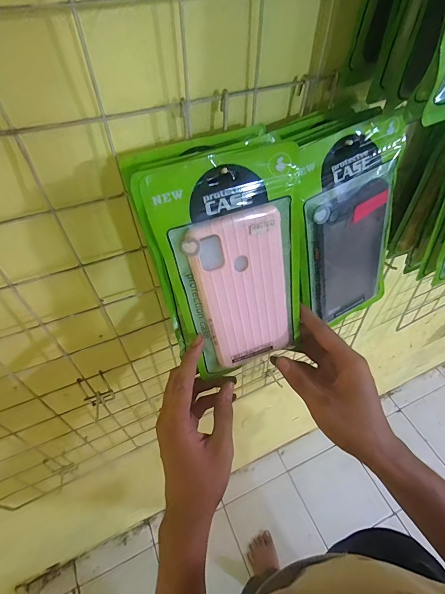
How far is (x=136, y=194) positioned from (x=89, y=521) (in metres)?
1.434

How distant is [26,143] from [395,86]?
0.859 ft

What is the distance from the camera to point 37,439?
456 mm

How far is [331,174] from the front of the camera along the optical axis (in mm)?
251

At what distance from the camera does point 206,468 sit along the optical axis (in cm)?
27.3

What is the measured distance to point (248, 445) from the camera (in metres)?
1.340

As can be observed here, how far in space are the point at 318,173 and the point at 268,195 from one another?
0.049 m

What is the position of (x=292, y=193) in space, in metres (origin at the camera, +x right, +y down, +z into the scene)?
(0.053, -0.078, 0.239)

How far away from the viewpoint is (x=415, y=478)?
26.9 cm

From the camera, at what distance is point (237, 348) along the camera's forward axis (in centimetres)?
30.8

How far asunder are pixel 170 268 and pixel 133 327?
0.176 m

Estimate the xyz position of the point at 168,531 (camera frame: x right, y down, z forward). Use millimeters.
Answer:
(-50, 214, 288)

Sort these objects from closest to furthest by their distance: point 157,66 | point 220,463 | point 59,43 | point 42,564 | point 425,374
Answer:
1. point 59,43
2. point 157,66
3. point 220,463
4. point 42,564
5. point 425,374

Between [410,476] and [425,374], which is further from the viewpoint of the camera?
[425,374]

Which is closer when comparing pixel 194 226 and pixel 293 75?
pixel 194 226

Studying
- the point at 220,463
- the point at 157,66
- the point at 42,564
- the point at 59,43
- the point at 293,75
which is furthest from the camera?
the point at 42,564

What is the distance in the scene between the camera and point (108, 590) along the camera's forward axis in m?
1.121

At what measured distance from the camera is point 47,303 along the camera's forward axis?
0.307 meters

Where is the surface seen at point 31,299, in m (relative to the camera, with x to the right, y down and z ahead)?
(-0.179, 0.003, 0.295)

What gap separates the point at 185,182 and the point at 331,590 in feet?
1.472

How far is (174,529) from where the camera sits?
0.939ft

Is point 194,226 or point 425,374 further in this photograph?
point 425,374

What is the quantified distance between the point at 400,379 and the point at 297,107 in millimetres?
1512
